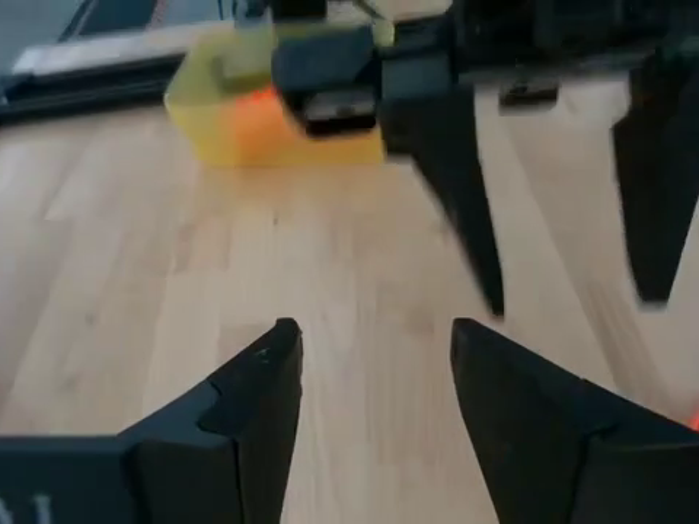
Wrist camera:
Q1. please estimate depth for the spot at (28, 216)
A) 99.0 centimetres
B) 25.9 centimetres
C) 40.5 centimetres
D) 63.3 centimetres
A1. C

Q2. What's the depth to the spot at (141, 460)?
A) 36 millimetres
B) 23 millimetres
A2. A

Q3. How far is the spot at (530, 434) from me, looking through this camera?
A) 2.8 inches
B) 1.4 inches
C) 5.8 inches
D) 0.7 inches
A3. A

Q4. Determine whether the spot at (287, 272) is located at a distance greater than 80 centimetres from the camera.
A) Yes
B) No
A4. B

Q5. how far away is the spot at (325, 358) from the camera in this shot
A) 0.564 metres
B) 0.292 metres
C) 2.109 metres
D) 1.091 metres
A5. B

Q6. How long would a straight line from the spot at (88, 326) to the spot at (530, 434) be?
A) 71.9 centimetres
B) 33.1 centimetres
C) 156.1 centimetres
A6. B

